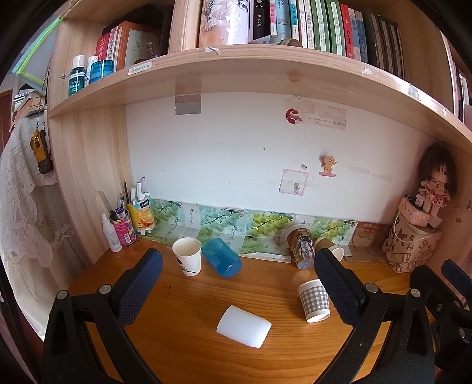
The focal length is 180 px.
What gripper opening do I need for the white paper cup at pixel 187,255? Report lengths in centimeters.
Roughly 6.0 centimetres.

What's the camera's distance to the blue cup at pixel 222,257? Report lengths in centimeters.
Roughly 43.7 centimetres.

Compare the grey checked paper cup at pixel 314,300 with the brown paper cup at pixel 322,242: which one is closer to the camera?
The grey checked paper cup.

Which is nearest the camera out of the bookshelf at pixel 236,71 and the wooden desk at pixel 183,334?
The bookshelf.

Could you tell me how far apart the bookshelf at pixel 236,71 and the grey checked paper cup at pixel 314,300 really are? Report lengths in centimeters.
Roughly 42.7 centimetres.

